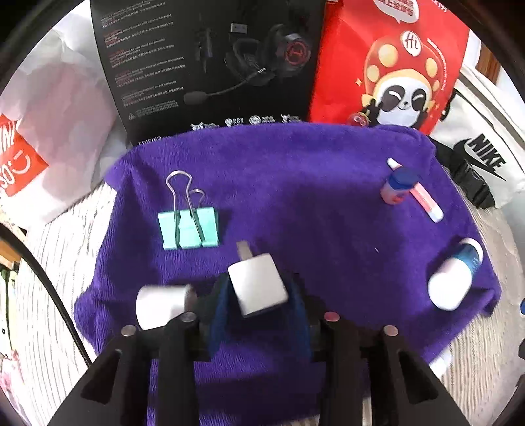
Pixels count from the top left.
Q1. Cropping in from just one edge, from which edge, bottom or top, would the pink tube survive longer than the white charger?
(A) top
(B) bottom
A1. (B) bottom

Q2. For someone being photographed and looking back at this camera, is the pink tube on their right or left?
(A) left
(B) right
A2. (A) left

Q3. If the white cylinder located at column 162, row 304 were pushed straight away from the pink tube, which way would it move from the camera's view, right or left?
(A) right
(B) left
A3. (B) left

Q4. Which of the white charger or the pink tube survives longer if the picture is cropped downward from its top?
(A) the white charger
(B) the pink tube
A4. (A) the white charger

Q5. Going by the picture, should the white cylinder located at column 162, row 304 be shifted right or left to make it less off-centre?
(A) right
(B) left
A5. (A) right

